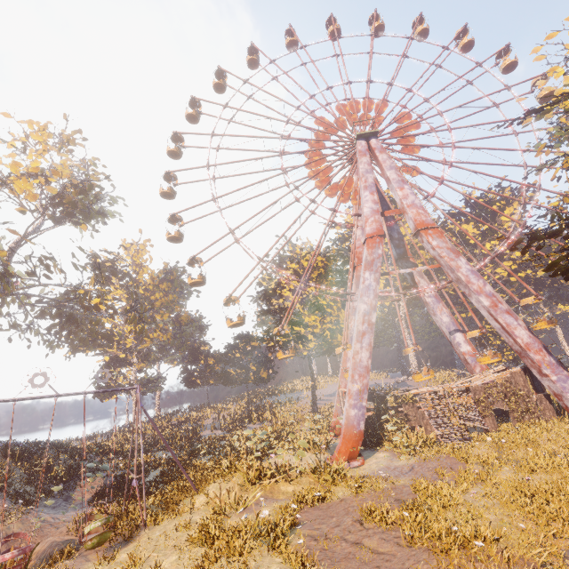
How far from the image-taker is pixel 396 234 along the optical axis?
2920 centimetres

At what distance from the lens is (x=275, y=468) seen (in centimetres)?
1620

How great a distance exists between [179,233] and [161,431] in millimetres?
28868

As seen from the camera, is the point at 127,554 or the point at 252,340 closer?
the point at 127,554

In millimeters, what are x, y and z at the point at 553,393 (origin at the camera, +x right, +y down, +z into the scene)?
(17385, 7040, 18391)

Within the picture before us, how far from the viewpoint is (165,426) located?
1610 inches

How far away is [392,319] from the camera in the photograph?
57.8 meters

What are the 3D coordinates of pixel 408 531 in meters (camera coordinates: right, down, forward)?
(3.69, 7.33, 8.45)

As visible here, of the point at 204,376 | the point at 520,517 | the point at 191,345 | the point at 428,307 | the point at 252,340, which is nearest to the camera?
the point at 520,517

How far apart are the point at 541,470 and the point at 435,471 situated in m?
4.28

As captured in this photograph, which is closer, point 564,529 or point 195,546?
point 564,529

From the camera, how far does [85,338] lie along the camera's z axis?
38.4 m

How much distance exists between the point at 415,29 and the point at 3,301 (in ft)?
197

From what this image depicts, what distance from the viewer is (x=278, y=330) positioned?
2431 cm

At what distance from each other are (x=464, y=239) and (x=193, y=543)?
48673mm

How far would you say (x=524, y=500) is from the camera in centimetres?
1023

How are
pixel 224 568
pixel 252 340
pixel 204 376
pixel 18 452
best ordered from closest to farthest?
pixel 224 568
pixel 18 452
pixel 252 340
pixel 204 376

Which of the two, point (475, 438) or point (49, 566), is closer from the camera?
point (49, 566)

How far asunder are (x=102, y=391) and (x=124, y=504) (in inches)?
236

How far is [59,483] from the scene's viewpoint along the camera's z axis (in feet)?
64.2

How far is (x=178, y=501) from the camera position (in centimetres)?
1567

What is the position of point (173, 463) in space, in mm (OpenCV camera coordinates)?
(-8888, 14384, 22844)

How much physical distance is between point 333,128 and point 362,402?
29060mm
